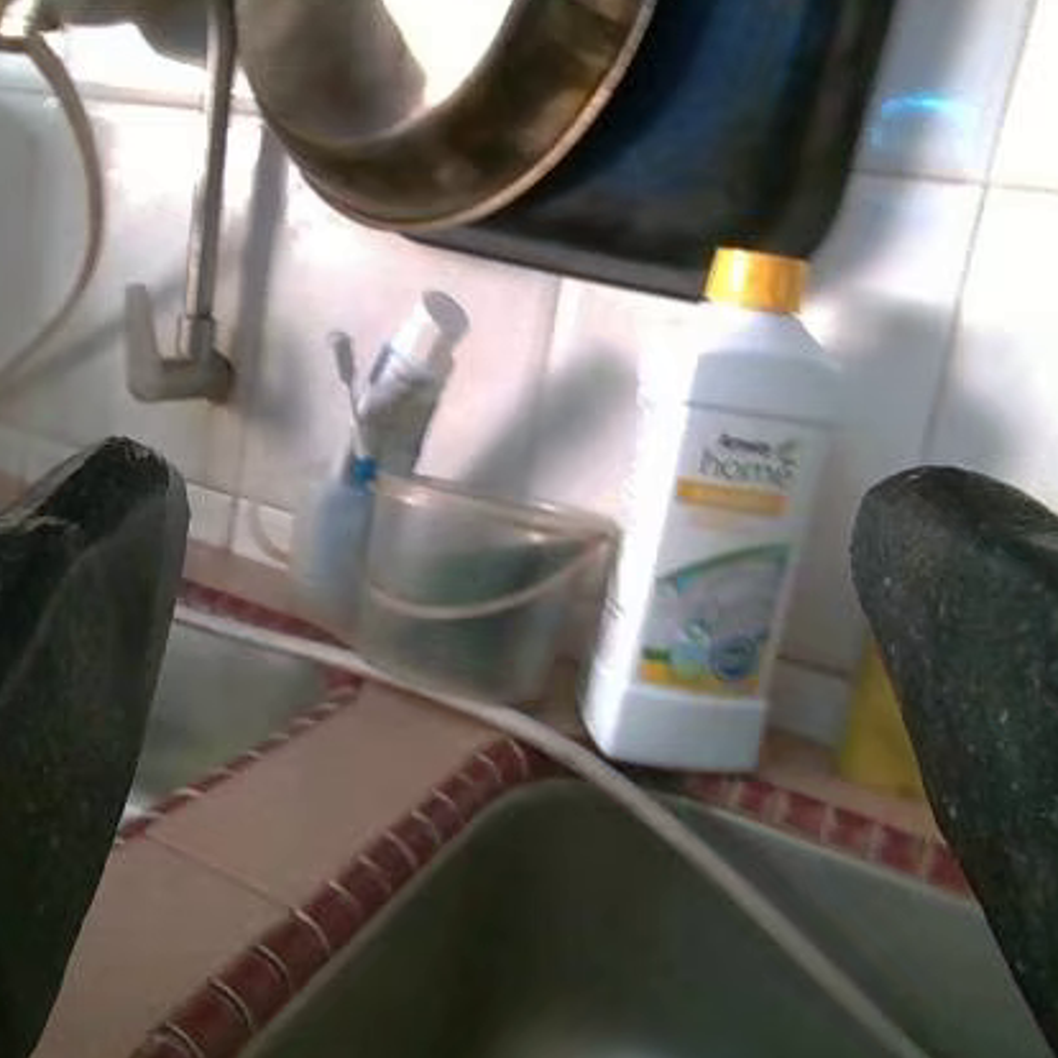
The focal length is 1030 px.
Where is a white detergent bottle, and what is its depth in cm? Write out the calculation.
Position in the image: (734, 397)
Edges: (671, 764), (763, 254)
Span in the image = √((763 − 671)² + (764 − 254)²) = 518 px
True span ≈ 22.5 cm
Distance from the camera = focal length × true span ÷ span in the image = 1030 × 22.5 ÷ 518 = 44.7 cm
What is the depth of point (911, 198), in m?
0.478
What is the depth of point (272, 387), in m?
0.643
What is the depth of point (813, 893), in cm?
42.8
